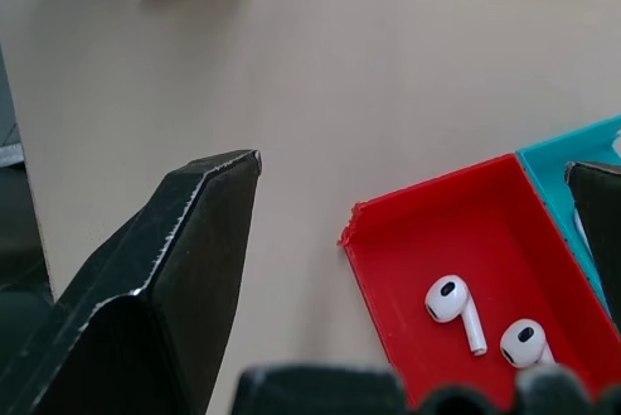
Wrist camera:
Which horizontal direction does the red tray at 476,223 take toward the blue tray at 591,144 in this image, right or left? Right
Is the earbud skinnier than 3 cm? Yes
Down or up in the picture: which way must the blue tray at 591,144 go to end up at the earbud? Down
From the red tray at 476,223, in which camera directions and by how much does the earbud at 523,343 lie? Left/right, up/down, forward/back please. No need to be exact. Right by 1 cm, down by 4 cm and back by 2 cm
